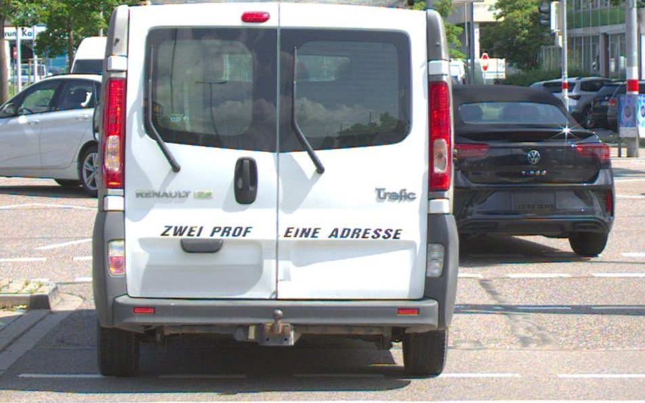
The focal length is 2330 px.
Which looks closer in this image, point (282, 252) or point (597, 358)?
point (282, 252)

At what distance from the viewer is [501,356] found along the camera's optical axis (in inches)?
528

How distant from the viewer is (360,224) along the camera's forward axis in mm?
11315

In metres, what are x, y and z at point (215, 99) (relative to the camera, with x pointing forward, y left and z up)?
(11.48, 0.53, 0.50)

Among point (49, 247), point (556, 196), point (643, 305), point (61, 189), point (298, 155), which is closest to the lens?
point (298, 155)

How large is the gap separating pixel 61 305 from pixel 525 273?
14.8 ft

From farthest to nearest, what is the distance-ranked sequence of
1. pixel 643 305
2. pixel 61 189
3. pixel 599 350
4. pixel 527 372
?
pixel 61 189
pixel 643 305
pixel 599 350
pixel 527 372

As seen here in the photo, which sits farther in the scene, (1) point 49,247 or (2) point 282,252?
(1) point 49,247

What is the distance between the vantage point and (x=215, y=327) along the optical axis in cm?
1122

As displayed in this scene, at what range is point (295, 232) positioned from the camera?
11.3 m

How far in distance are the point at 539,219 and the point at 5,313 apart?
5.72 meters

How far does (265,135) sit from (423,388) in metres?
1.55

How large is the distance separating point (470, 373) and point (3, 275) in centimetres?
628

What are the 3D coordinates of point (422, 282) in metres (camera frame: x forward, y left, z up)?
(11.36, -0.49, -0.39)

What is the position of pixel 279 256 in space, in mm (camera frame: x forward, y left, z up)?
(11294, 210, -261)

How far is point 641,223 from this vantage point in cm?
2407

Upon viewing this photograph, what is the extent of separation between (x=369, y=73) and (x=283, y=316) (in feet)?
8.68

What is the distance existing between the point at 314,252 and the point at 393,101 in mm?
2395

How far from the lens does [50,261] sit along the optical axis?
2015 cm

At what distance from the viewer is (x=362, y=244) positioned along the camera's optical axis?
1131 cm

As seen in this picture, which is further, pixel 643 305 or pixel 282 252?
pixel 643 305

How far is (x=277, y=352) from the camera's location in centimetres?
1126

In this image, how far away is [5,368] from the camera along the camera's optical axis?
41.7ft
